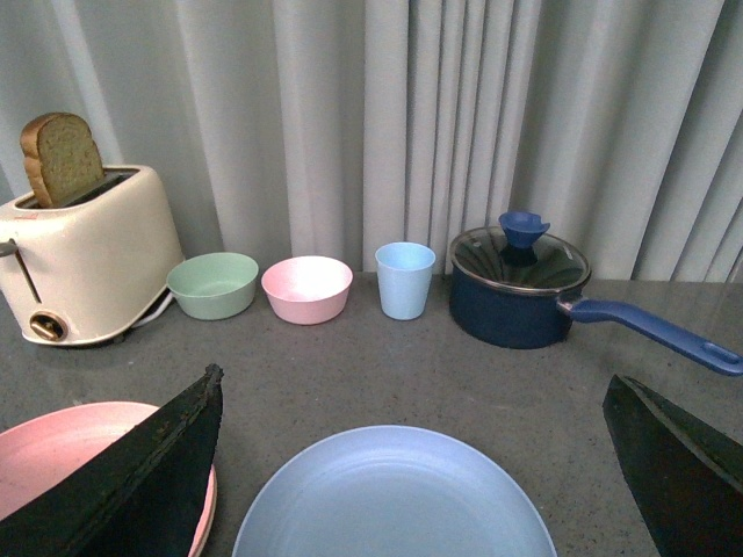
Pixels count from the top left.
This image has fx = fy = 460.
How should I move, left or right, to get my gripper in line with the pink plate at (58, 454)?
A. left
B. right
A
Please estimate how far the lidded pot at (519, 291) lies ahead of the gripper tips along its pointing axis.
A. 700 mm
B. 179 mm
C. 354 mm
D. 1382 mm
C
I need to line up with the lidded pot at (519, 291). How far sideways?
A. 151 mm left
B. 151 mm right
B
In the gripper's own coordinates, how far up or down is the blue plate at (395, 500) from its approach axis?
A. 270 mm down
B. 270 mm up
A
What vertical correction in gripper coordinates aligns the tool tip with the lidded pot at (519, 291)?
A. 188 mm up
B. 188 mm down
B
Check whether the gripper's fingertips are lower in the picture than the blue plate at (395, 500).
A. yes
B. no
B
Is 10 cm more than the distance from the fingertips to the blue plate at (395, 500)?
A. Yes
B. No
B
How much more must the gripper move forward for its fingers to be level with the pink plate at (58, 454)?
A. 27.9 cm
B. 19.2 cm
B
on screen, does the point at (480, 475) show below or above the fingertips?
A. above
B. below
B
